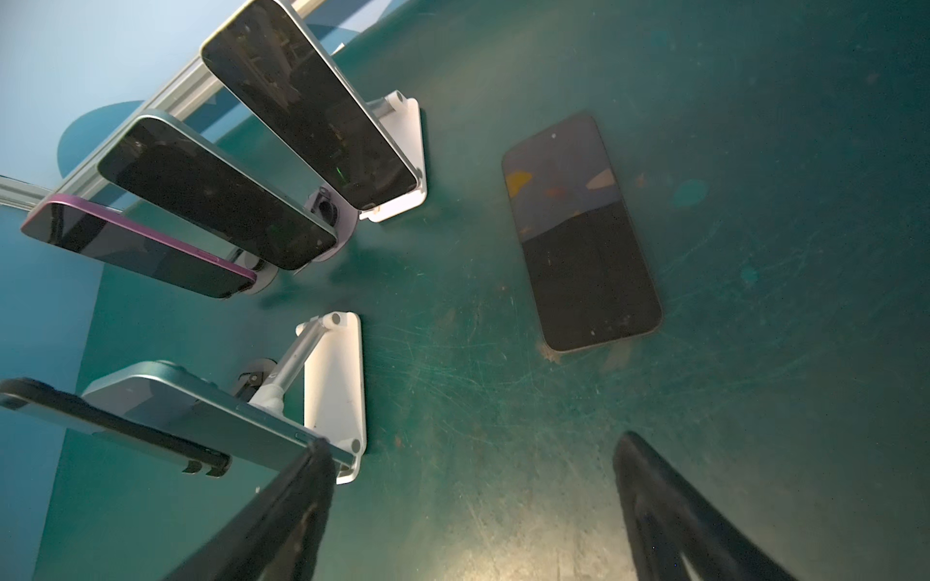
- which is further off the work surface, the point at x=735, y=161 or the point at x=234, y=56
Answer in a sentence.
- The point at x=234, y=56 is higher.
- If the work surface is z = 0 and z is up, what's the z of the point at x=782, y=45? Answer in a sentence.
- It's 0.0 cm up.
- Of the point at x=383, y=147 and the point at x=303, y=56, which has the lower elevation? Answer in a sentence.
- It's the point at x=383, y=147.
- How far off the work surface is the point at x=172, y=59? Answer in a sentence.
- It's 9.0 cm up.
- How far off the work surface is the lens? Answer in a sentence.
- The camera is at 21.9 cm.
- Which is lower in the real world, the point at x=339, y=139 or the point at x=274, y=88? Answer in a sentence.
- The point at x=339, y=139 is lower.
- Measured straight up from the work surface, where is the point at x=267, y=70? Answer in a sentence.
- It's 12.8 cm up.
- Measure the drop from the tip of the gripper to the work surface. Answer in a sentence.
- The tips are 12.7 cm up.
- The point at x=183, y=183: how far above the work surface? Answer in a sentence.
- Its height is 12.6 cm.
